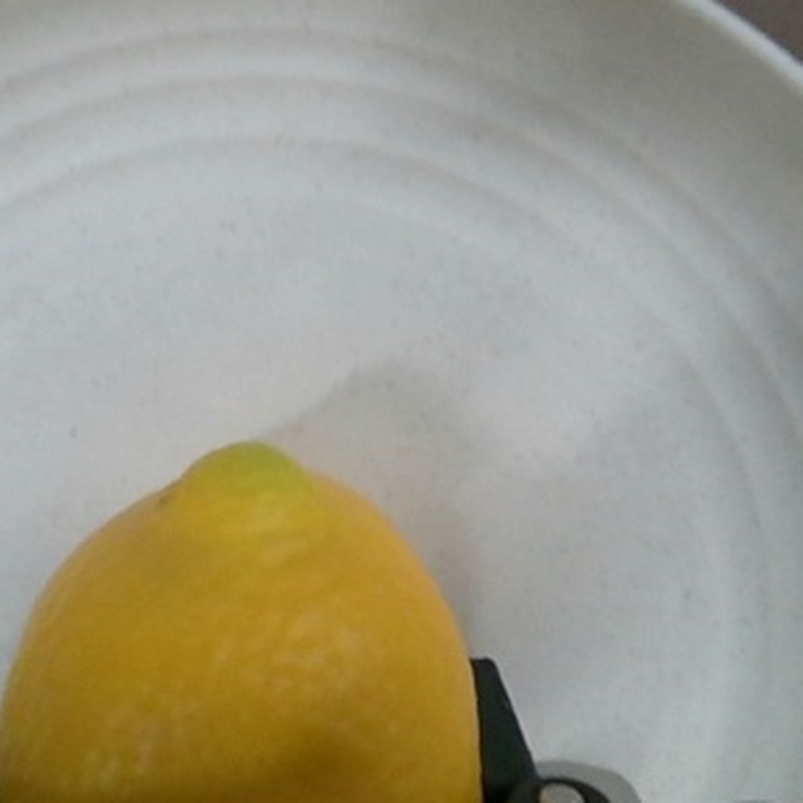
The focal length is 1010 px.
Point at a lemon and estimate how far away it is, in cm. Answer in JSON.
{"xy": [238, 731], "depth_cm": 10.4}
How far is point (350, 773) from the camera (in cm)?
10.5
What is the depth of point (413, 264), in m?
0.147
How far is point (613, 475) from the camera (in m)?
0.151
